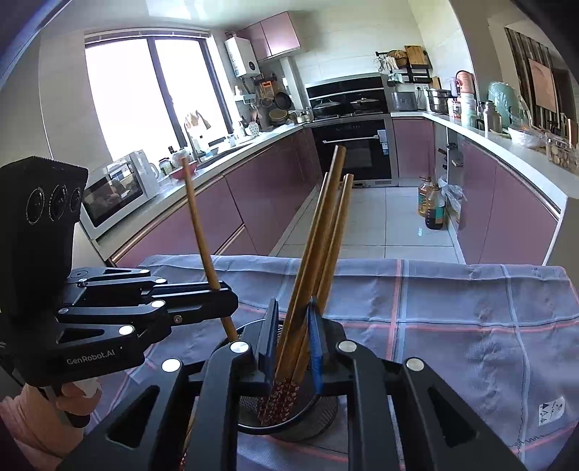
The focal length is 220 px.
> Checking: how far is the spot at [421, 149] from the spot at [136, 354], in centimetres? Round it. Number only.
238
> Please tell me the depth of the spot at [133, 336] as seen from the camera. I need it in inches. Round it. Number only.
3
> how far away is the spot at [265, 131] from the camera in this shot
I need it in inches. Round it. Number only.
88
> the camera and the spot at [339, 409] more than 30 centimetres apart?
No
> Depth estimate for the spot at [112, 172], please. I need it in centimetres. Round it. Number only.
66
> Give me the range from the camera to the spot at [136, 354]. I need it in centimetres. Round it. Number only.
7
